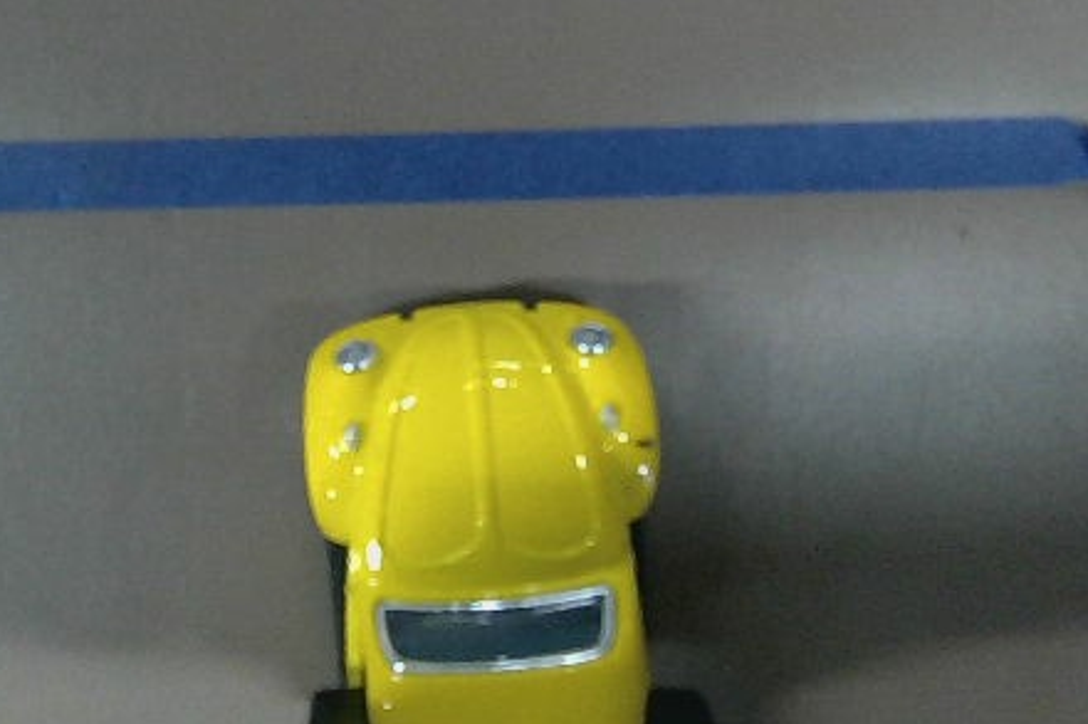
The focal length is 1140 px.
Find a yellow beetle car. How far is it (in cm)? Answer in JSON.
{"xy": [480, 446], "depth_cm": 15.1}
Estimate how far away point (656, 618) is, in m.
0.180
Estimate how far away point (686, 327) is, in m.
0.173
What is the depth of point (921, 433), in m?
0.175
